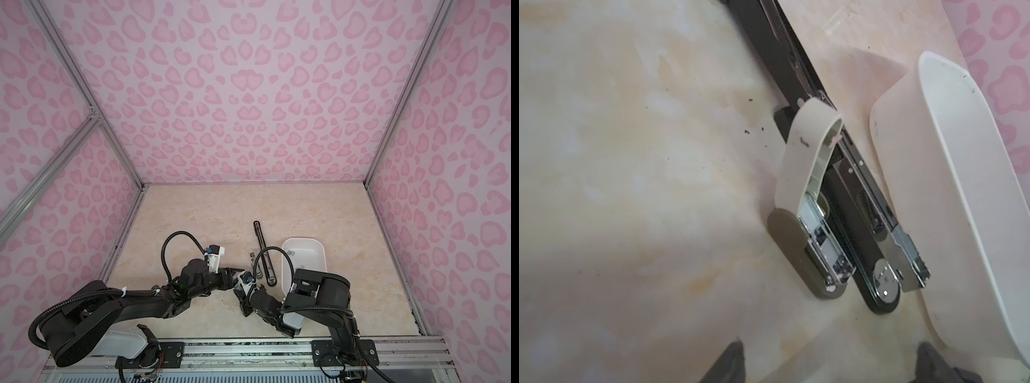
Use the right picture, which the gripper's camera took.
quick q: the white tray near (969, 220) farther from cam than the small beige stapler near (808, 177)? Answer yes or no.
Answer: Yes.
From the camera's viewpoint, is the long black stapler near (772, 55) closer in than pixel (579, 50)? Answer yes or no.
Answer: No.
Does pixel (860, 5) lie beyond 200 mm of the camera? Answer yes or no.
Answer: Yes.
Quick one: depth of pixel (751, 166), in millimetres?
Answer: 185
What's the range from the camera to pixel (634, 48), in millimetres?
Answer: 167
Say which is more distant from the camera: pixel (861, 287) or pixel (652, 142).
Answer: pixel (861, 287)
